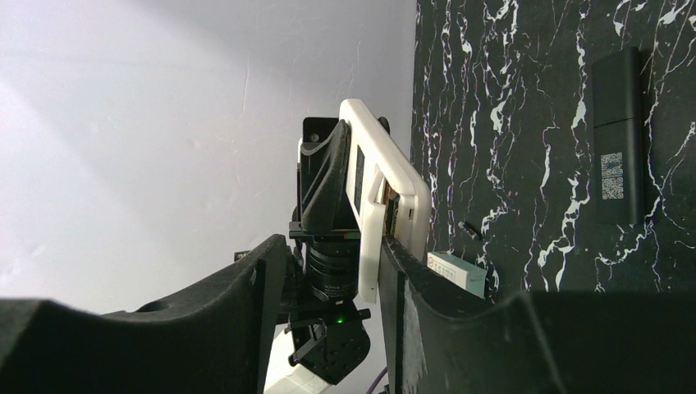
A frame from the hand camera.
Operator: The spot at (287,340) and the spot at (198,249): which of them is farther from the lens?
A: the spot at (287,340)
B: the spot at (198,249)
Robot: B
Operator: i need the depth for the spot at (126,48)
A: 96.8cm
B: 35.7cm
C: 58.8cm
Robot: C
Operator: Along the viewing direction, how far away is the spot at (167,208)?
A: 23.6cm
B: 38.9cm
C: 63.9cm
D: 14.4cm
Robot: C
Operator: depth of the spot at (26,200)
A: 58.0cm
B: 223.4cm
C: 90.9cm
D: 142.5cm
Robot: A
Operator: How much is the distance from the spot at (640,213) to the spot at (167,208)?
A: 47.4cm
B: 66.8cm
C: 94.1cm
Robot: B
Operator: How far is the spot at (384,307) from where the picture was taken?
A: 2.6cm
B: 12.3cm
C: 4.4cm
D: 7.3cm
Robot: B
